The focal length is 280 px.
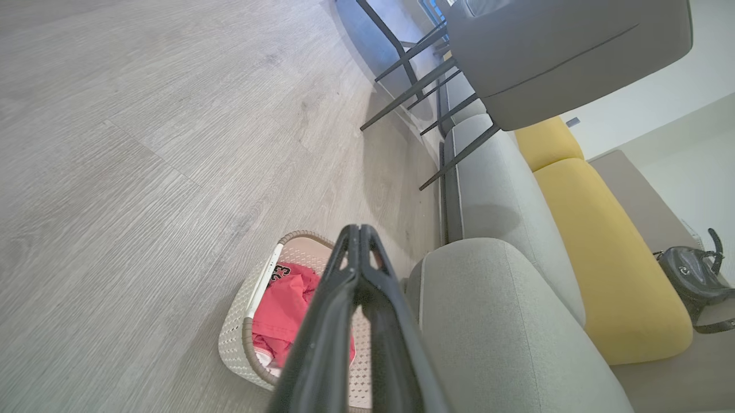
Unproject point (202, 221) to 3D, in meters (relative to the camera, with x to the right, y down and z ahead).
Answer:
(-0.296, 0.046, 0.506)

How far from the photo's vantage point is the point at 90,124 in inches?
17.33

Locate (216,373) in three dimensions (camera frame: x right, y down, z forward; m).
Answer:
(-0.230, 0.275, 0.420)

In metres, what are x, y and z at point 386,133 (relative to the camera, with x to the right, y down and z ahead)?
(0.093, -0.276, 1.232)

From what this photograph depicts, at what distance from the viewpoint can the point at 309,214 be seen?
0.706 meters

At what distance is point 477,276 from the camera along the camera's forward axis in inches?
25.09

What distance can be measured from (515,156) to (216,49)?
1347 mm

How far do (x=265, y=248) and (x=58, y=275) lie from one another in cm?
30.1

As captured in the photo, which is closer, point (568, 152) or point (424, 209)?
point (424, 209)

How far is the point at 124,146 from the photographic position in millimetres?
464

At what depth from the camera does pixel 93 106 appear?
1.498 ft

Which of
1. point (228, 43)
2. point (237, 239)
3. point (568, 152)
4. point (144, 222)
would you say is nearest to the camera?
point (144, 222)

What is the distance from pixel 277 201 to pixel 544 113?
91.0cm

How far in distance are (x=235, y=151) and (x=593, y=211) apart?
5.837 feet

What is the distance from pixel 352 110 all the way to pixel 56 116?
840 millimetres

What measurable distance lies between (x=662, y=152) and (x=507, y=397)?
7.915 feet

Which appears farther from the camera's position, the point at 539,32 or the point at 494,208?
the point at 494,208

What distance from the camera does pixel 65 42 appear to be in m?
0.462

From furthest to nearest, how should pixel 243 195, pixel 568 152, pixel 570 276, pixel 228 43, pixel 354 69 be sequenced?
1. pixel 568 152
2. pixel 354 69
3. pixel 570 276
4. pixel 228 43
5. pixel 243 195

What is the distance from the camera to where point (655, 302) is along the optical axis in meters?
1.133

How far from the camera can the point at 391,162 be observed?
3.793 ft

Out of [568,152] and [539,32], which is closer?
[539,32]

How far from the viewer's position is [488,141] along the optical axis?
1.371m
